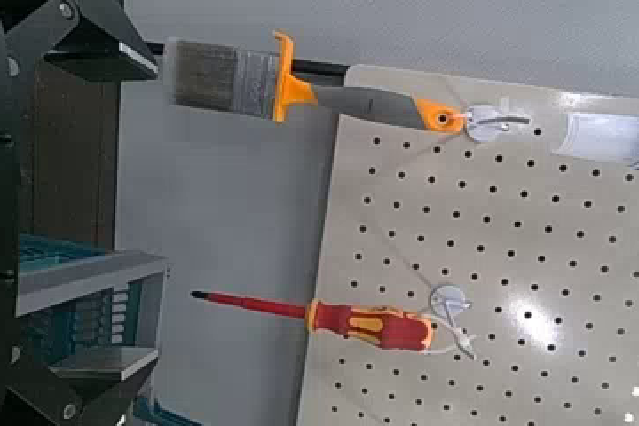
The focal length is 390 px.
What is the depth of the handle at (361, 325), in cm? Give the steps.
Actual span ≈ 10.0 cm
Endpoints: (305, 320), (433, 332)
Span in pixels = sqrt((433 - 305)^2 + (332 - 320)^2) = 129 px
Distance from the camera = focal length * actual span / span in pixels = 390 * 10.0 / 129 = 30.2 cm
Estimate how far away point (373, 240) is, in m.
0.38
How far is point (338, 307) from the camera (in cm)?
30.8
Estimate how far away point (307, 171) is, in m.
0.41
